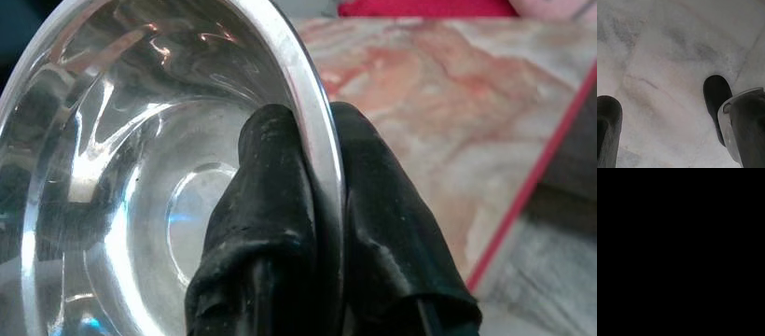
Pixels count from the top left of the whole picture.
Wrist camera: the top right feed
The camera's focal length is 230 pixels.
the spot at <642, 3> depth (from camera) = 62 cm
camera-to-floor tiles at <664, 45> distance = 62 cm
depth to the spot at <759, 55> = 61 cm
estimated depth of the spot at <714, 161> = 62 cm
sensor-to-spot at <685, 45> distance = 62 cm
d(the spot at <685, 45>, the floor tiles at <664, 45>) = 6 cm
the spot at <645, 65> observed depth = 62 cm
